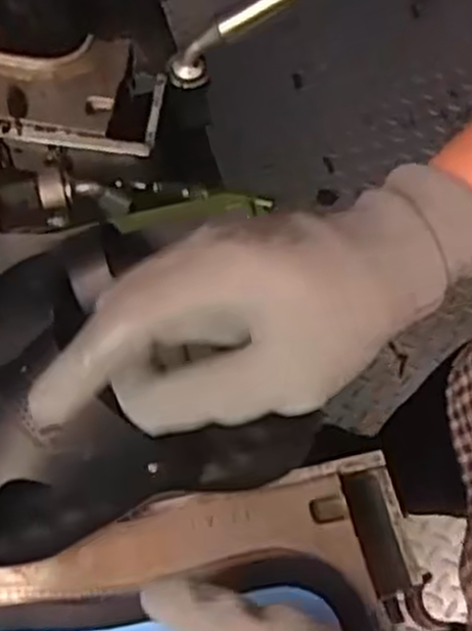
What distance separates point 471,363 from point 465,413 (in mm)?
47

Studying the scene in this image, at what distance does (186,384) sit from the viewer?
320 mm

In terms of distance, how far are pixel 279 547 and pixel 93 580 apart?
0.11 m

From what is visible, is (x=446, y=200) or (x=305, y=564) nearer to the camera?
(x=446, y=200)

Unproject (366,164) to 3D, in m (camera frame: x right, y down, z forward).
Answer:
(0.257, -0.299, 1.679)

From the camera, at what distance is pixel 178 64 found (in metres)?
0.66

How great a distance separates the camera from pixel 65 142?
0.62 metres

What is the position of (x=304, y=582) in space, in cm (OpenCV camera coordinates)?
(4.0, 15.6, 46.2)

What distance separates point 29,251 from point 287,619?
298mm

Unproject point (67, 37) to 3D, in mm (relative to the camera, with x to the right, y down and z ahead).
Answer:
(-178, -289, 863)

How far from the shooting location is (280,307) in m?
0.31

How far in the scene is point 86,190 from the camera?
0.57 m

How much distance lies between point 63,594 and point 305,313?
0.24 m

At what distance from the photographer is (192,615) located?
361 mm

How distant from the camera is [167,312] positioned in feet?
0.99

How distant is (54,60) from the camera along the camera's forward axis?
25.13 inches

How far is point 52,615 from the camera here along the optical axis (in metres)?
0.43

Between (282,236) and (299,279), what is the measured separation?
0.82 inches

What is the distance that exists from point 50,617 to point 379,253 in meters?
0.27
